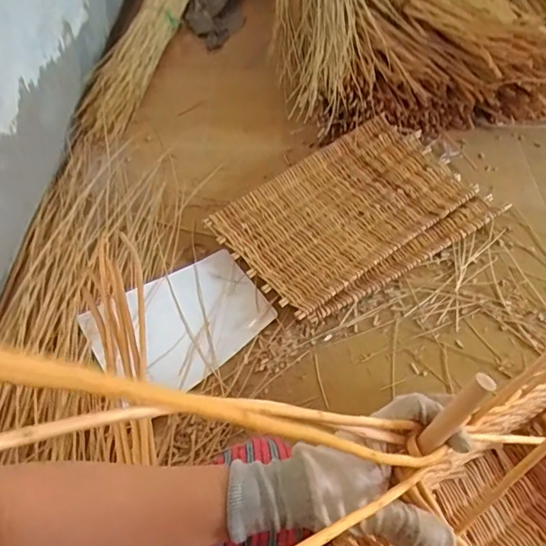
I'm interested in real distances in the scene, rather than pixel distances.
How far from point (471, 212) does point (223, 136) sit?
2.085ft

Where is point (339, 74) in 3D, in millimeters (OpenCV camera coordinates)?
(147, -440, 1118)

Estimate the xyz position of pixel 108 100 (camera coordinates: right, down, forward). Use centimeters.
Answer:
(-43.3, -45.4, 132.9)

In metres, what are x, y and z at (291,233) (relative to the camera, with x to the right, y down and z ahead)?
(0.039, -0.083, 1.068)

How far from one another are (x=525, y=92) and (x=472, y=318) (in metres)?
0.54

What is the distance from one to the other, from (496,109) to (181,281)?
863mm

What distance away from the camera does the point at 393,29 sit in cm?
131.8

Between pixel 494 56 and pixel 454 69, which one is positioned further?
pixel 454 69

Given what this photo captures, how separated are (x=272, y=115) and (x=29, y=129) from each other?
0.57 metres

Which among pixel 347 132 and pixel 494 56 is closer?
pixel 494 56

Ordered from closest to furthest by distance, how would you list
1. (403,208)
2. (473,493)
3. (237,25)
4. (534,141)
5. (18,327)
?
(473,493) → (18,327) → (403,208) → (534,141) → (237,25)

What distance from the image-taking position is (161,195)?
1.19 meters

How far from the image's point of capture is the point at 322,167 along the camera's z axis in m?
1.15

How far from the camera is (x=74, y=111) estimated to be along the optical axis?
1271mm

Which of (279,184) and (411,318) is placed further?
(279,184)

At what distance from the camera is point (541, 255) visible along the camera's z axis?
3.465 feet

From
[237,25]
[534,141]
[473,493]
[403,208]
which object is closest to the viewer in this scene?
[473,493]

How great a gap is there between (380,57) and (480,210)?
1.418 feet

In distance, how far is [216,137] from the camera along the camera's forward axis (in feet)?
4.25

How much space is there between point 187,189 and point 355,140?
1.363 ft

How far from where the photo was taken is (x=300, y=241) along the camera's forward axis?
106.1 cm

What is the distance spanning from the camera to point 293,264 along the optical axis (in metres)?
1.03

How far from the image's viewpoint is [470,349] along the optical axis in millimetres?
949
